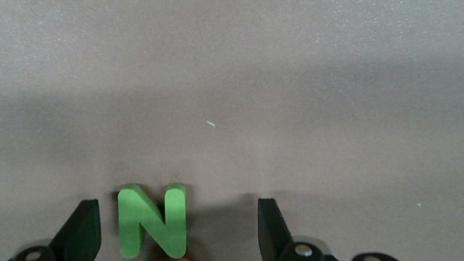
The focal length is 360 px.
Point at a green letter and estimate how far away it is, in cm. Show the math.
Position in the image: (139, 214)
Edge pixels: (119, 221), (185, 220)
Size in the image = sqrt((185 - 119)^2 + (221 - 220)^2) = 66 px
Actual size ≈ 3.0 cm
Distance from the camera = focal length * actual size / size in the image = 360 * 3.0 / 66 = 16.4 cm
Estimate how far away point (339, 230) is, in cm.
16.1
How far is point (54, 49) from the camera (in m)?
0.159
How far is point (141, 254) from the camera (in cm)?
16.6
